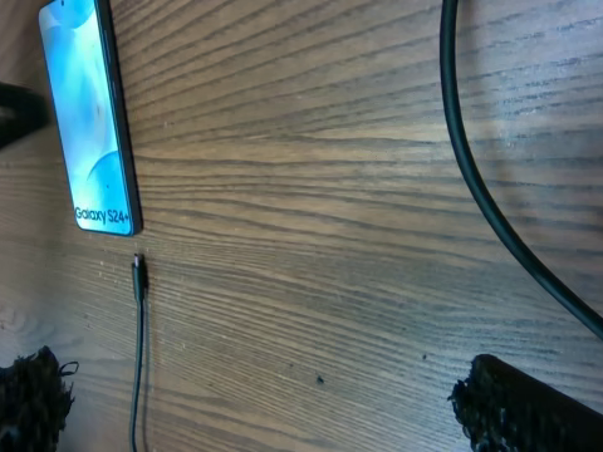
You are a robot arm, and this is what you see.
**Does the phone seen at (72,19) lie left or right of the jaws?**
Left, I think.

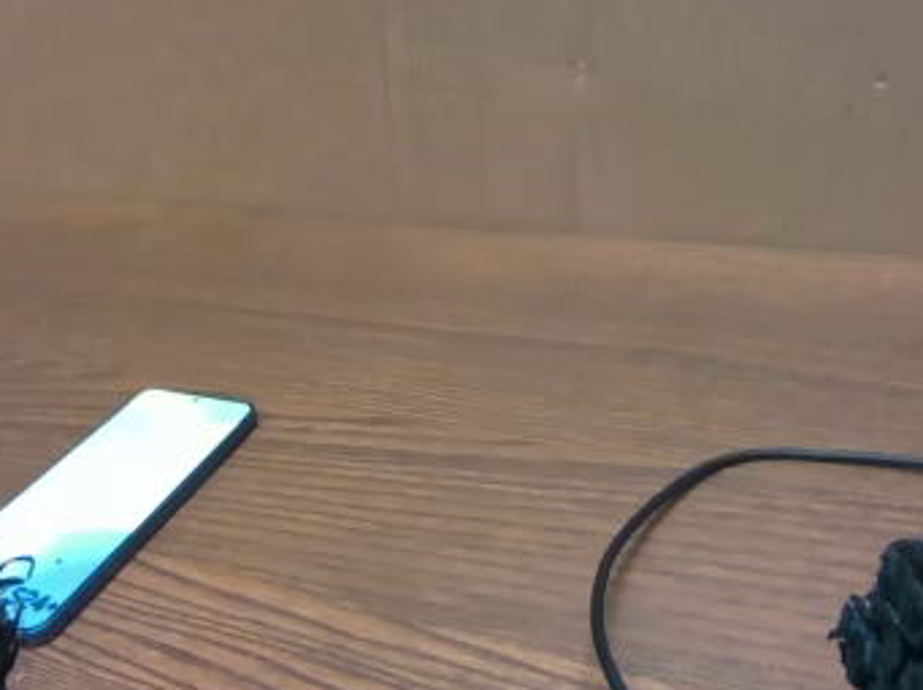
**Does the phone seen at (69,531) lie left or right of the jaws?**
Left, I think.

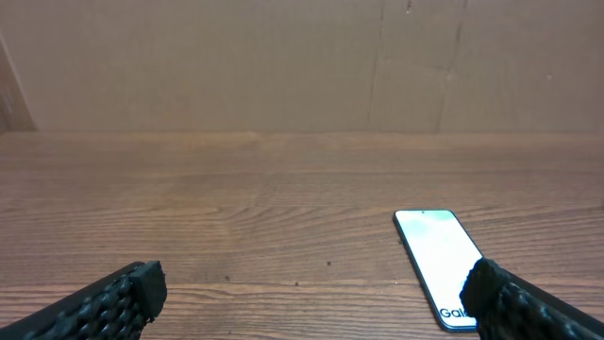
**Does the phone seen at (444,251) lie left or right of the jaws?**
Right, I think.

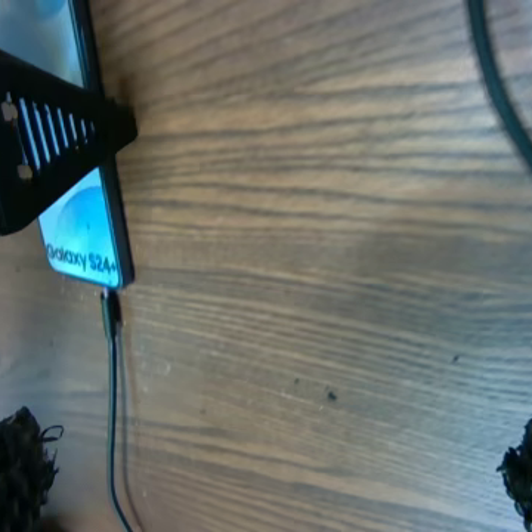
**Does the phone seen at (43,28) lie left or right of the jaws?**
Left, I think.

